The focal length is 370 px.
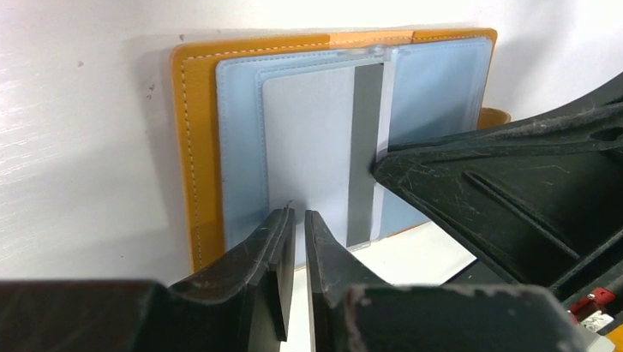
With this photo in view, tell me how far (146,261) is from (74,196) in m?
0.035

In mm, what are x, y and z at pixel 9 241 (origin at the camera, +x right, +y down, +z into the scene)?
(-89, 19, 108)

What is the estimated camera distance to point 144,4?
4.06 inches

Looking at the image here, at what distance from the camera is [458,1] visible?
0.555 ft

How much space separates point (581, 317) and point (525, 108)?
0.146 metres

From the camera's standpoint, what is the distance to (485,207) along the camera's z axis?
0.146 m

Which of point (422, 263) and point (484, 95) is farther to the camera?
point (422, 263)

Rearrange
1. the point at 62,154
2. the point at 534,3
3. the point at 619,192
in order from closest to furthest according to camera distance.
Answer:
the point at 62,154 < the point at 619,192 < the point at 534,3

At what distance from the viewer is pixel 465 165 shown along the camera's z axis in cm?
14.5

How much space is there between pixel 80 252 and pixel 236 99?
0.071m

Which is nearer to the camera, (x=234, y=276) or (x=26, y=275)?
(x=234, y=276)

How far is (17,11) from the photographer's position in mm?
89

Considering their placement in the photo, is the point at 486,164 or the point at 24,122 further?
the point at 486,164

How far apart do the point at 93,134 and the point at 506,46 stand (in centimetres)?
20.3

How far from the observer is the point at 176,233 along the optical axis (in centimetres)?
13.6

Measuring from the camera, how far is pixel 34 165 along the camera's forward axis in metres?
0.104

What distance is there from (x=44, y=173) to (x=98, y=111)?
0.077ft

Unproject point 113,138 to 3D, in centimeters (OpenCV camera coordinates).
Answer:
(-6.0, -1.1, 11.2)

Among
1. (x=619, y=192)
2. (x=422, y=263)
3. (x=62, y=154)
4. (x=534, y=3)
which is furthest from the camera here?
(x=422, y=263)

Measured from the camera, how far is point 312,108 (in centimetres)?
14.1

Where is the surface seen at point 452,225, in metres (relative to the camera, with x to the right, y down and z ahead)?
(0.057, 0.020, 0.151)

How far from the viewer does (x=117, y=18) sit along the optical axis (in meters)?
0.101

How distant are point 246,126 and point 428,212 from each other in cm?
8.2
